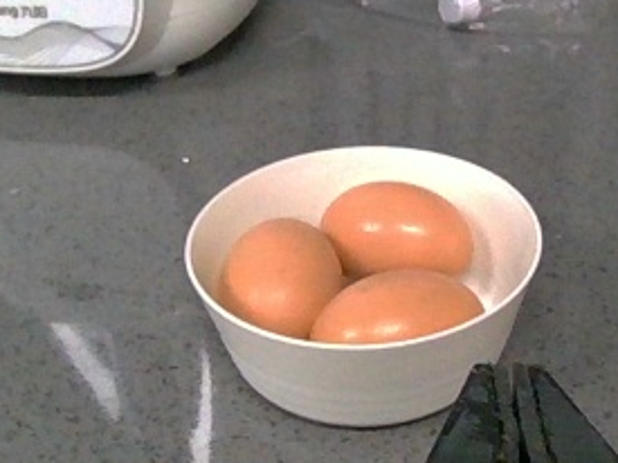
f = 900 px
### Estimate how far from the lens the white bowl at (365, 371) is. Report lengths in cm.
26.6

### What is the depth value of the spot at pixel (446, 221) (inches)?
12.8

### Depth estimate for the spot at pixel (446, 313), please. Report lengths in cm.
27.7

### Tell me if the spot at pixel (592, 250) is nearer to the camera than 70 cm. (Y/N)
Y

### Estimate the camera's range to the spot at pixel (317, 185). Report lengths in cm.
35.0

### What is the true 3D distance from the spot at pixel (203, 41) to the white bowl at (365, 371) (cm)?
31.9

